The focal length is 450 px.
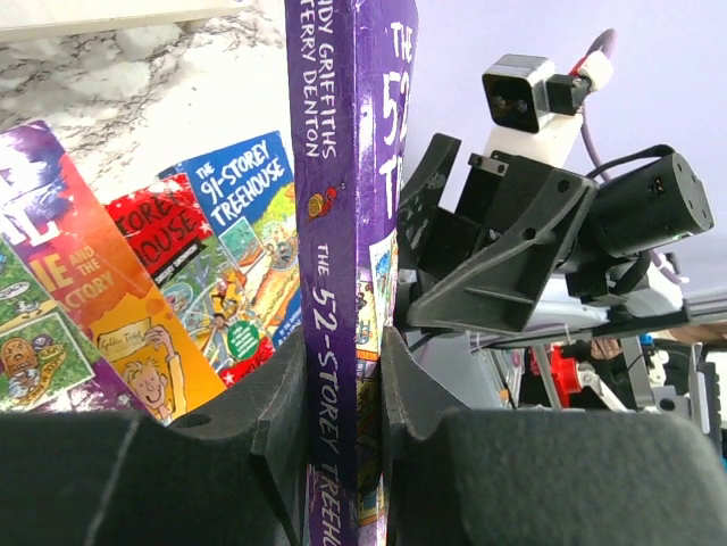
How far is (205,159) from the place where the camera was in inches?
14.41

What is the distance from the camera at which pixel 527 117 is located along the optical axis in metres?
0.288

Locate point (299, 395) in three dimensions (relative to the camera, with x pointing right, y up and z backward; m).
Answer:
(-0.016, -0.028, -0.105)

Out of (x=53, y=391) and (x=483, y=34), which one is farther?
(x=483, y=34)

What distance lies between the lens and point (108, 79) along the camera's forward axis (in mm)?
333

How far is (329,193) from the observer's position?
10.6 centimetres

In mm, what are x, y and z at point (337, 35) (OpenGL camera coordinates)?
(-6, 53, -97)

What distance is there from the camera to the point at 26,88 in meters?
0.283

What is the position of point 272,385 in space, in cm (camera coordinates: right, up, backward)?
(-2.0, -2.2, -9.3)

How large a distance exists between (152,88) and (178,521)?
40.0cm

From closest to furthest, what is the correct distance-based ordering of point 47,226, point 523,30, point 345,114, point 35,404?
point 345,114
point 35,404
point 47,226
point 523,30

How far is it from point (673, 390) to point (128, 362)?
2.848ft

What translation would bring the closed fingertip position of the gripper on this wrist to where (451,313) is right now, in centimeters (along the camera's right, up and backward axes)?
(5.5, -0.1, -10.5)

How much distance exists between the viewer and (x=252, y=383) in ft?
0.305

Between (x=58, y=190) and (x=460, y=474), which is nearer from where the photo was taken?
(x=460, y=474)

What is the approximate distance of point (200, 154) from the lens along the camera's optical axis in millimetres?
397

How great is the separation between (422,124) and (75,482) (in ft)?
2.573

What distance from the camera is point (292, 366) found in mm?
104

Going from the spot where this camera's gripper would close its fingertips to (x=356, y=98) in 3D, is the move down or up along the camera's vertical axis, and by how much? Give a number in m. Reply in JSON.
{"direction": "up", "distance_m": 0.059}

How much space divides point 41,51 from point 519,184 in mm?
329

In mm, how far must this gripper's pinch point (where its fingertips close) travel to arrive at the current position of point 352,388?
36

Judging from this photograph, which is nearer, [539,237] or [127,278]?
[539,237]

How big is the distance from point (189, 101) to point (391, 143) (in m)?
0.354

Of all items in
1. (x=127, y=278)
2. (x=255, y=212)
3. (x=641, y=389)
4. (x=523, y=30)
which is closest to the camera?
(x=127, y=278)

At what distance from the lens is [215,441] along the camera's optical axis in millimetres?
49

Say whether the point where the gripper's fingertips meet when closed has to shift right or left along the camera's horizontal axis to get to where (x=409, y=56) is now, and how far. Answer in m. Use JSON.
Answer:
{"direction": "right", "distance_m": 0.017}

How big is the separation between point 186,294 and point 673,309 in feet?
1.745
